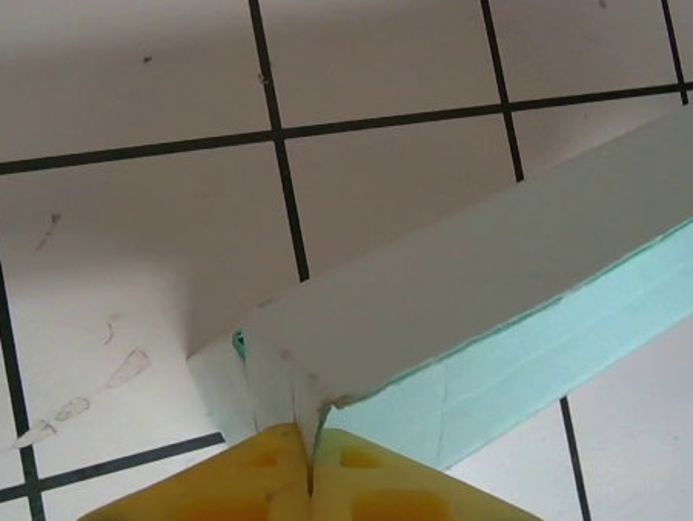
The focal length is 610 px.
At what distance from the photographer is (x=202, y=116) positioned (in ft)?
0.682

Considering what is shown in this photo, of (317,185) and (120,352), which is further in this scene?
(317,185)

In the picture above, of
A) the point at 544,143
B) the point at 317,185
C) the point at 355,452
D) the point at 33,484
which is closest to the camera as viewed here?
the point at 355,452

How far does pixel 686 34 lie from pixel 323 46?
0.185 metres

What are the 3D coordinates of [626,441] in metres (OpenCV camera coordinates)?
(0.118, 0.076, 0.269)

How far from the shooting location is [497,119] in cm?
25.4

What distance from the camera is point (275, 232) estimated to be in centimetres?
21.6

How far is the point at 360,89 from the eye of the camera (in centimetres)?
23.1

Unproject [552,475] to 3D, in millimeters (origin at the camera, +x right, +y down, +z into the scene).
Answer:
(82, 86, 254)

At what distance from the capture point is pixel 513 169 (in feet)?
0.838

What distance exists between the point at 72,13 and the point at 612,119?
226 millimetres

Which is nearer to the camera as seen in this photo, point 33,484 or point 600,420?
point 33,484

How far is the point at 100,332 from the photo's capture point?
19.2 cm

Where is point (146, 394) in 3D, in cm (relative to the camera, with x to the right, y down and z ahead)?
(-6.6, 4.4, 19.6)

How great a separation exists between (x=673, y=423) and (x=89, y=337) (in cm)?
24.6

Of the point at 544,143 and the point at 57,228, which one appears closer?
the point at 57,228

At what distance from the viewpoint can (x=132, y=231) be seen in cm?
19.8

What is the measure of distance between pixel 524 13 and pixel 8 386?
0.805 feet

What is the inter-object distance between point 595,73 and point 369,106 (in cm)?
11.2

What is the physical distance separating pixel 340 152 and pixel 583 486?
16.9cm

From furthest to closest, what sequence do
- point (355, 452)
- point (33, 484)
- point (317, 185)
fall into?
1. point (317, 185)
2. point (33, 484)
3. point (355, 452)

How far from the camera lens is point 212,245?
20.7 cm

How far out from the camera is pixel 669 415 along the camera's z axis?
0.912ft
